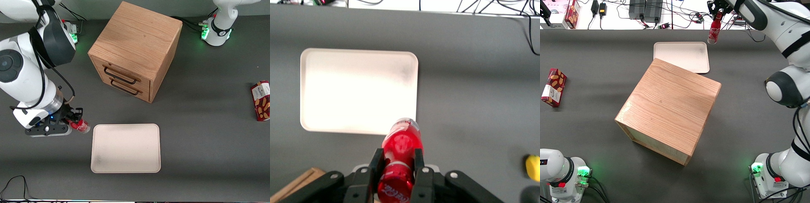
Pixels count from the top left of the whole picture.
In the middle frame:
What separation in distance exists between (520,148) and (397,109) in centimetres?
42.9

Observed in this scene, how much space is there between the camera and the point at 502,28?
0.515 metres

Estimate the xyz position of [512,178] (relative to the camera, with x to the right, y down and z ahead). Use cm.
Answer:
(35.8, 25.9, 54.6)

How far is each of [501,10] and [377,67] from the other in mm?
436

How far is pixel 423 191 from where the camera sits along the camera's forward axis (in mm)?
79

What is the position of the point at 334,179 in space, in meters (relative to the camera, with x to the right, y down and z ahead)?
(-0.045, 0.048, 0.100)

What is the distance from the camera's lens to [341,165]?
548 millimetres

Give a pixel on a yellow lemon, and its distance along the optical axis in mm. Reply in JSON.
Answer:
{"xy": [532, 167], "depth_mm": 507}

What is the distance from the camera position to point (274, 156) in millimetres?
547

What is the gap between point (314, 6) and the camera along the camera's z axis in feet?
1.685

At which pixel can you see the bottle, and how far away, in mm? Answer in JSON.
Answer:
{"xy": [401, 146], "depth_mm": 163}

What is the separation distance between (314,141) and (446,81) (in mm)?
483

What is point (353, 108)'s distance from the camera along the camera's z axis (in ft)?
1.749

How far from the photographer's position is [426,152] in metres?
0.542

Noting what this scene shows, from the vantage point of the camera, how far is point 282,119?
1.767 feet

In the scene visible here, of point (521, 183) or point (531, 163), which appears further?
point (521, 183)

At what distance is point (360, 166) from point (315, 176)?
0.510m
